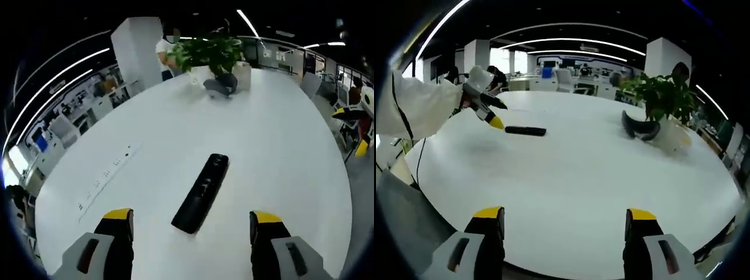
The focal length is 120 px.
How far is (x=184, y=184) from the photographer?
0.720 ft

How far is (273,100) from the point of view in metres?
0.414

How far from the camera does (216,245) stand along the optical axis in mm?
133

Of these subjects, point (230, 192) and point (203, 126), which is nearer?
point (230, 192)

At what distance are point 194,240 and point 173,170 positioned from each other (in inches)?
5.55

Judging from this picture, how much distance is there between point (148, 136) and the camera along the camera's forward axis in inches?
13.87

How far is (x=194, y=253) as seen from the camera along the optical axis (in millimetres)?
128

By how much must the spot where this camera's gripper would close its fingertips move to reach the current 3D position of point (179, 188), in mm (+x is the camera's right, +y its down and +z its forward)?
(-23, 21, 90)

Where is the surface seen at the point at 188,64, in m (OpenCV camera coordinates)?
(-0.026, -0.396, 0.482)

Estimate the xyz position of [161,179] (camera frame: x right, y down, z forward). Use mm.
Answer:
(-64, 60, 234)

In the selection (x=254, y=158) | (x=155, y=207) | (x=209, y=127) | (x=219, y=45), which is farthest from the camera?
(x=219, y=45)

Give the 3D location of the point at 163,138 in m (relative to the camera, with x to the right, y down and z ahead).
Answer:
(-0.082, -0.029, 0.329)

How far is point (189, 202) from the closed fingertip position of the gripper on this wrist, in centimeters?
6.5

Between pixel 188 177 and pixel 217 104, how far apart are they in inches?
12.47

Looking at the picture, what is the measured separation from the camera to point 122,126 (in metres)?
0.442

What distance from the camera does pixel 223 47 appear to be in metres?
0.367

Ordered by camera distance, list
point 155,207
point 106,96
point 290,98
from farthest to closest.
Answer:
point 106,96 → point 290,98 → point 155,207

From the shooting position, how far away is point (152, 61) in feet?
6.601

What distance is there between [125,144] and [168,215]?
10.42 inches

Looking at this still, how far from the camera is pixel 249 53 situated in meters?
3.884

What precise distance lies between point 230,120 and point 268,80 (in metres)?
0.658

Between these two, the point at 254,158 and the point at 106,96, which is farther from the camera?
the point at 106,96

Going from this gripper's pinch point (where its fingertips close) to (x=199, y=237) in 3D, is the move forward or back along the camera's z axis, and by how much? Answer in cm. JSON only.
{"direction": "forward", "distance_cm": 2.2}

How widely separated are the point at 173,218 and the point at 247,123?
0.979 feet

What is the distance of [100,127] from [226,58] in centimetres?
69.8

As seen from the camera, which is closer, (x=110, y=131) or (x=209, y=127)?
(x=209, y=127)

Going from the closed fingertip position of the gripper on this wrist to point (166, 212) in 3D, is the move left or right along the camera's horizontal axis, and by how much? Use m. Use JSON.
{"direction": "left", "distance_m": 0.042}
